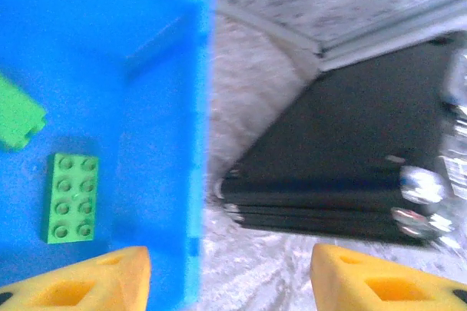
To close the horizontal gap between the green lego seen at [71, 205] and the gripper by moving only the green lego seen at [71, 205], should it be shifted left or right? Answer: right
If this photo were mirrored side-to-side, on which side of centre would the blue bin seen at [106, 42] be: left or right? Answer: right
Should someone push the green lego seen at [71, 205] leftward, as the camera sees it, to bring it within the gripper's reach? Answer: no
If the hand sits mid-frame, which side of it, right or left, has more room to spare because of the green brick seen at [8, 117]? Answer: right
